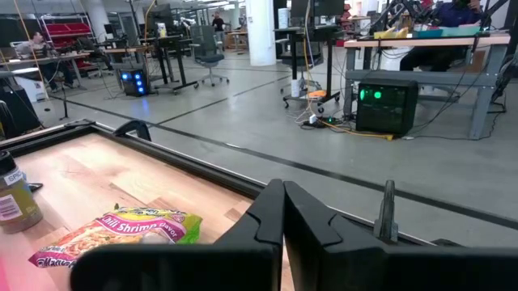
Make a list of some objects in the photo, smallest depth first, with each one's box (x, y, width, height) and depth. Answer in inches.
- colorful noodle packet: [28, 208, 174, 60]; 11.4 in
- wooden workbench: [0, 133, 251, 158]; 19.1 in
- black computer tower: [356, 78, 63, 57]; 102.4 in
- black standing desk: [274, 25, 67, 88]; 118.6 in
- gray office chair: [279, 42, 44, 53]; 149.7 in
- wooden workbench: [0, 53, 90, 37]; 165.4 in
- computer monitor: [147, 4, 27, 28]; 189.8 in
- black standing desk: [140, 36, 57, 58]; 193.2 in
- black computer tower: [121, 70, 28, 27]; 195.5 in
- gray office chair: [189, 25, 41, 61]; 200.5 in
- gray office chair: [87, 57, 27, 21]; 220.6 in

